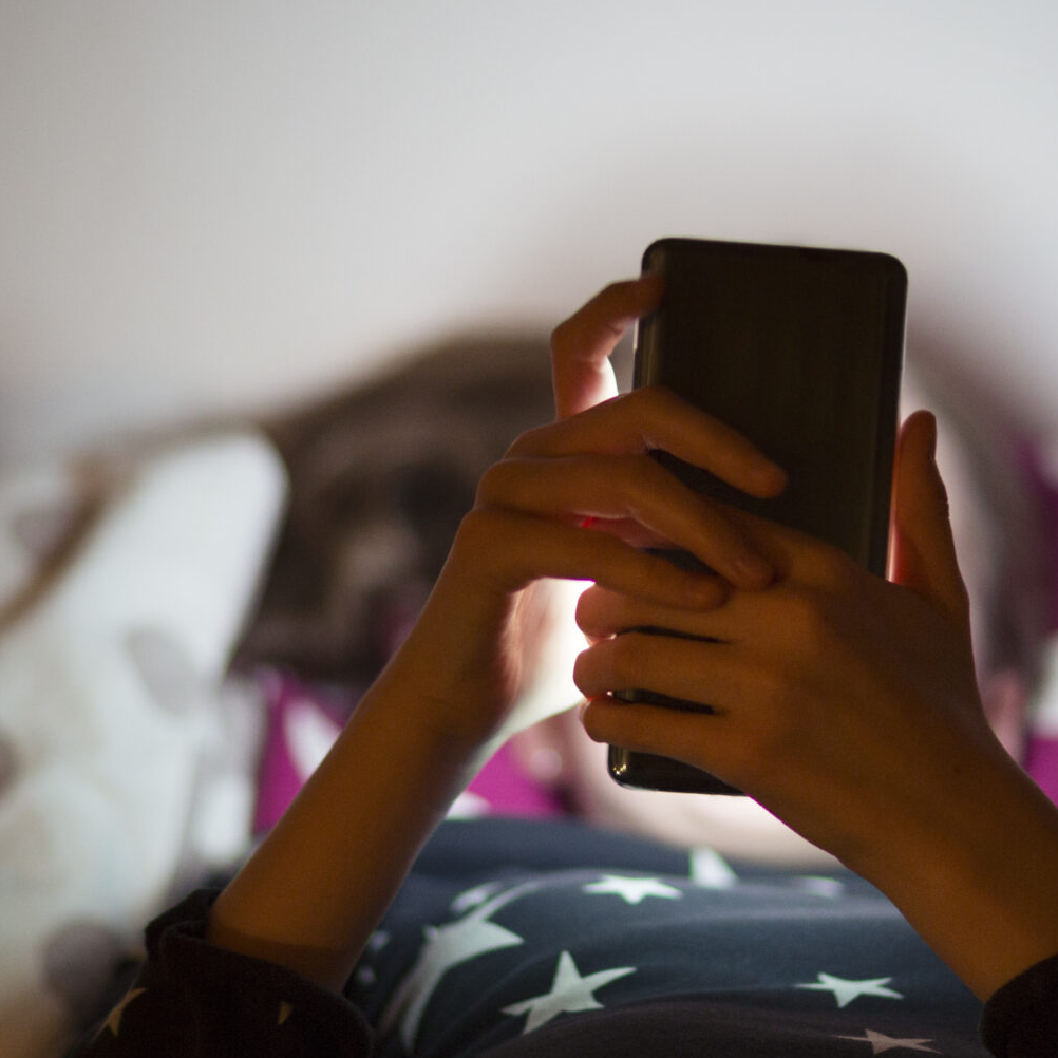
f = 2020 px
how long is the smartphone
14.5 centimeters
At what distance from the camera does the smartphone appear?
53.2 centimeters
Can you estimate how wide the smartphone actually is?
7.1 centimeters
